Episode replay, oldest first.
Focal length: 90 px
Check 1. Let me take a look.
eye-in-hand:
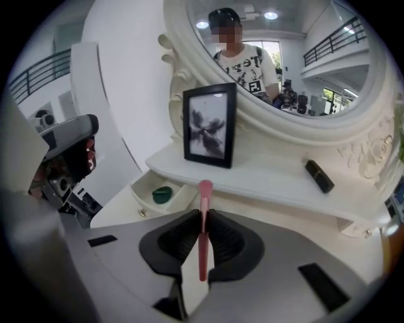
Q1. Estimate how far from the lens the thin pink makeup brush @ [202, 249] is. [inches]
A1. 3.7

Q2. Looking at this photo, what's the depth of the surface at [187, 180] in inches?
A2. 7.1

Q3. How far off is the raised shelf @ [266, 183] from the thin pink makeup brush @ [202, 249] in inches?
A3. 5.4

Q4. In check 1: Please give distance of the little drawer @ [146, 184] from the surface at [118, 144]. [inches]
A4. 36.3

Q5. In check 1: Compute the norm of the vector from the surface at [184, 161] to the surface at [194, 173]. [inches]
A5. 2.1

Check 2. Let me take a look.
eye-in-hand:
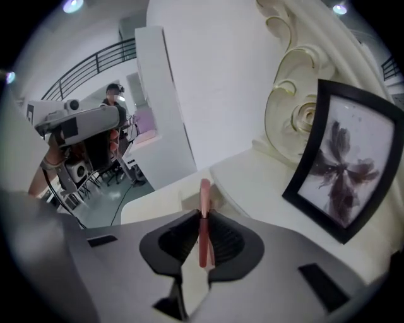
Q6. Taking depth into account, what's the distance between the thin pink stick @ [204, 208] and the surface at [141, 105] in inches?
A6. 131.9

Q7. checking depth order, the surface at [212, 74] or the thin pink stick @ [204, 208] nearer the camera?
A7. thin pink stick @ [204, 208]

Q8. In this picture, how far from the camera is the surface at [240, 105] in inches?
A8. 9.9

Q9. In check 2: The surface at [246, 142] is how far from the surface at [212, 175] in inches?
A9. 7.4

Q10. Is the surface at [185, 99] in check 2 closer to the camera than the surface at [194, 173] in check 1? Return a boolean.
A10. False

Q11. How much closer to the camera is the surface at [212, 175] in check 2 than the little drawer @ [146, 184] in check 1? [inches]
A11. 2.6

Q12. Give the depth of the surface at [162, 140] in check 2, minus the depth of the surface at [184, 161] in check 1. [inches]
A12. 28.4

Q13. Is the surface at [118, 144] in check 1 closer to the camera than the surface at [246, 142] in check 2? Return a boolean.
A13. False

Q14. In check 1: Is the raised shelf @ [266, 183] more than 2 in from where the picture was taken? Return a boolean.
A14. True

